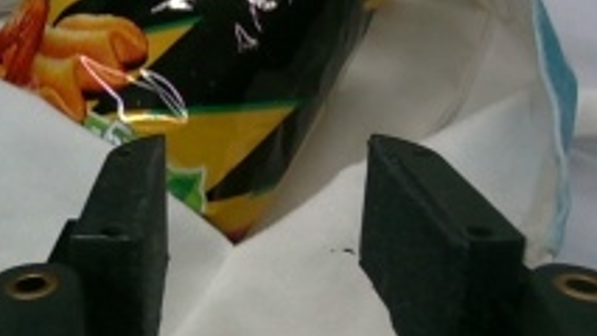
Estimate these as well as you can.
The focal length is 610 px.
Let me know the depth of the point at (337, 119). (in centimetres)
24.9 cm
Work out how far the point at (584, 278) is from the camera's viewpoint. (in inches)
2.9 in
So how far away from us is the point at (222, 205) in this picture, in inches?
7.3 in
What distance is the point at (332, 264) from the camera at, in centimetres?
17.1 cm
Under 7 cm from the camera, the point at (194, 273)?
no
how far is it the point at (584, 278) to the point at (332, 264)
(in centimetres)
10.1 cm
